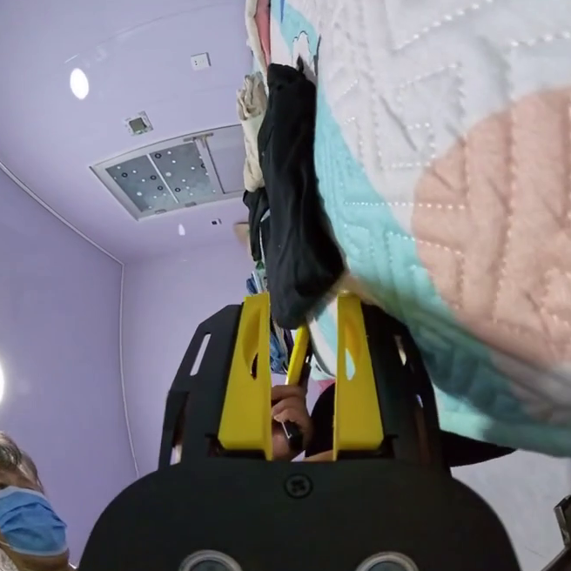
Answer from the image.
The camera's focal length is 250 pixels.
**Question:** Estimate the camera's range to the point at (191, 145).
a) 0.9 m
b) 3.6 m
c) 1.8 m
**Answer:** c

**Question:** Report the depth value at the point at (199, 205).
a) 2.5 m
b) 4.5 m
**Answer:** a

**Question:** Please verify whether the lens is less than 4 m from the point at (141, 387).
a) No
b) Yes
**Answer:** b

**Question:** What's the 3D distance the point at (141, 387) to the point at (191, 145)?
a) 5.4 m
b) 1.6 m
c) 2.9 m
**Answer:** c

